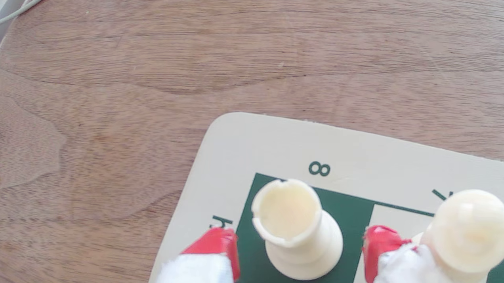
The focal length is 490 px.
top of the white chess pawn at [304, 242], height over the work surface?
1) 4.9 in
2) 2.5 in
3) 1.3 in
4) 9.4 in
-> 3
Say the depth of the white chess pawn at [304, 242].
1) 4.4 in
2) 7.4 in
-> 1
